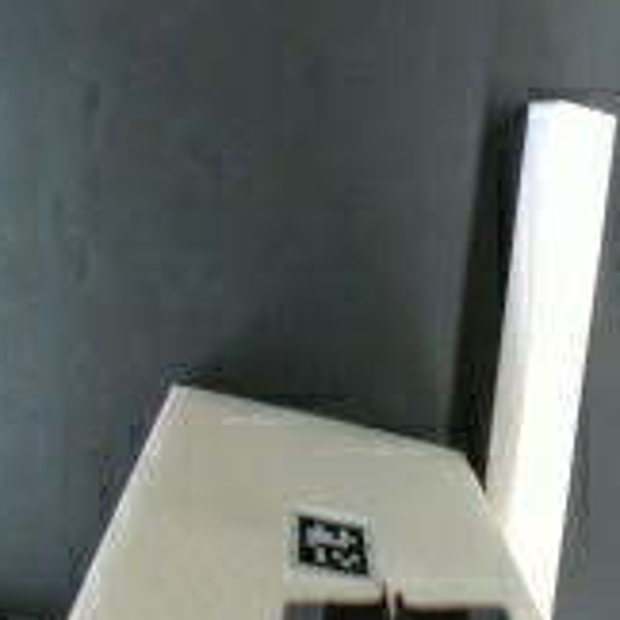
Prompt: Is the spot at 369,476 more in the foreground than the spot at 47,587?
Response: yes

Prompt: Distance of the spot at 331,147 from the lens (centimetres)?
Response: roughly 23.4 cm

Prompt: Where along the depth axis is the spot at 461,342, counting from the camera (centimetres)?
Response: roughly 24.3 cm

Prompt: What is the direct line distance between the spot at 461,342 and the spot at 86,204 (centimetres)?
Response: roughly 14.9 cm

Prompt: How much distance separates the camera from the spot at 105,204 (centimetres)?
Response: roughly 23.5 cm

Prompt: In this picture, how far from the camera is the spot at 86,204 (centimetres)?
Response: roughly 23.5 cm

